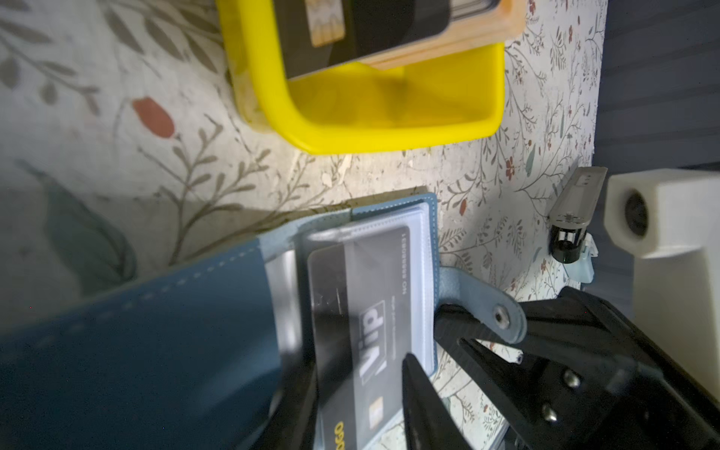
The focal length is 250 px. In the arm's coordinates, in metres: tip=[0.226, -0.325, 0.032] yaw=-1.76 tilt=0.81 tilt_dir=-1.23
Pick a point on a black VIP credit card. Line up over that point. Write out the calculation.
Black VIP credit card: at (362, 297)
Spot straight below the gripper: (352, 362)
Error right in the picture ≈ 0.006 m
Error up in the picture ≈ 0.023 m
Picture right, in the arm's axes = (cos(yaw), sin(yaw)) = (cos(-1.76), sin(-1.76)) = (-0.188, -0.982)
Picture up, in the arm's axes = (-sin(yaw), cos(yaw)) = (0.982, -0.188)
Move = error right · picture right + error up · picture up = 0.006 · (-0.188, -0.982) + 0.023 · (0.982, -0.188) = (0.021, -0.010) m
Goal = tip + move = (0.226, -0.325) + (0.021, -0.010) = (0.247, -0.335) m
Distance to move = √(0.021² + (-0.010)²) = 0.023 m
Already lined up (within 0.02 m)? 0.023 ≥ 0.02, so no
